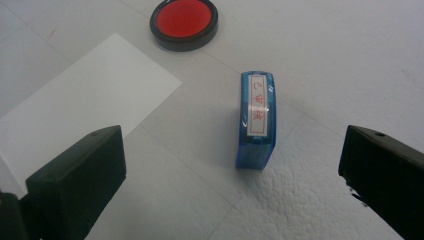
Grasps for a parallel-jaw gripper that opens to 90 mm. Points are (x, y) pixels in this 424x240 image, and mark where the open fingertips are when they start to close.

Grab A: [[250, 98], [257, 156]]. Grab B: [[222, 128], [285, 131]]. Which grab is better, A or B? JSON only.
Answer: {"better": "B", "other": "too_narrow"}

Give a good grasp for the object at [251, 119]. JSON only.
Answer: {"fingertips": [[222, 124], [285, 127]]}

